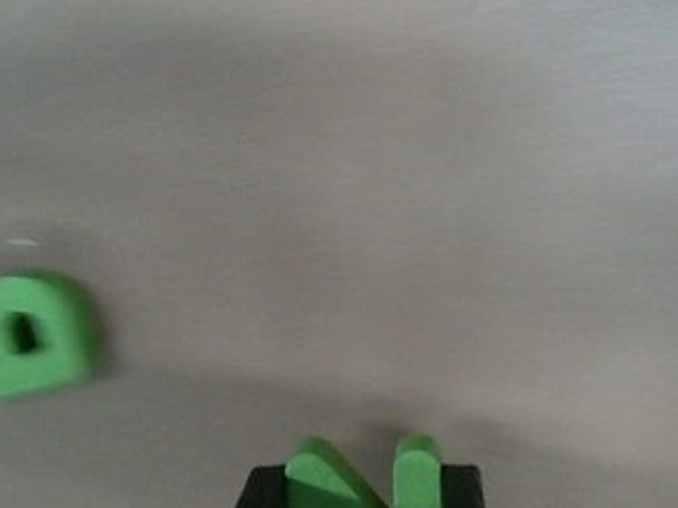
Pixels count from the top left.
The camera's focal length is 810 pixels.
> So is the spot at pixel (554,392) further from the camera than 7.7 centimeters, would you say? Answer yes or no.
Yes.
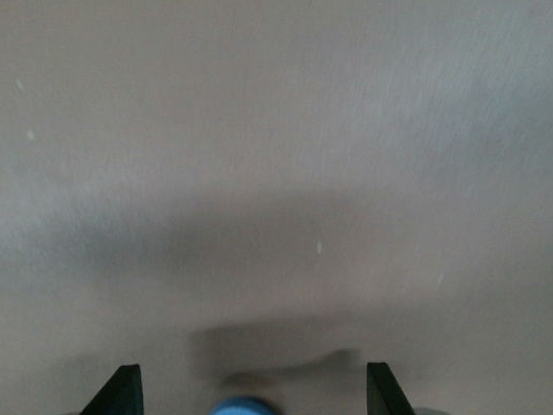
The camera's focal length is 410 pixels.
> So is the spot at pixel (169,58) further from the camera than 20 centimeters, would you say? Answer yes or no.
No.
